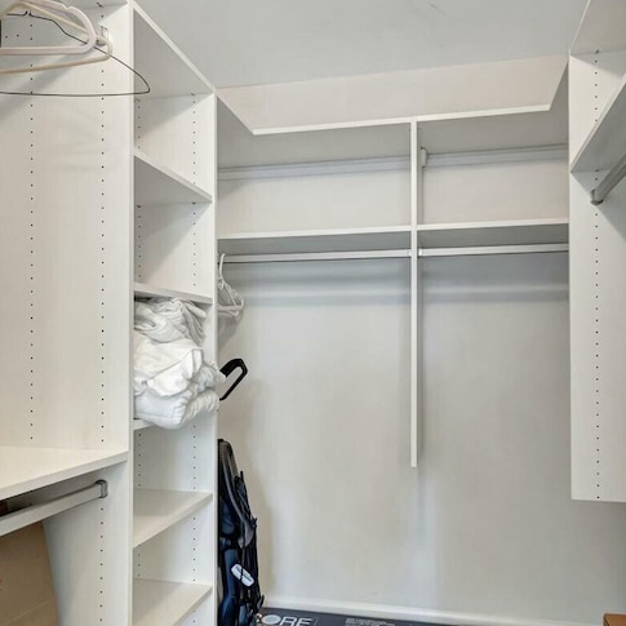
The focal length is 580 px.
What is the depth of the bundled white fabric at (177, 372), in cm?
154.9
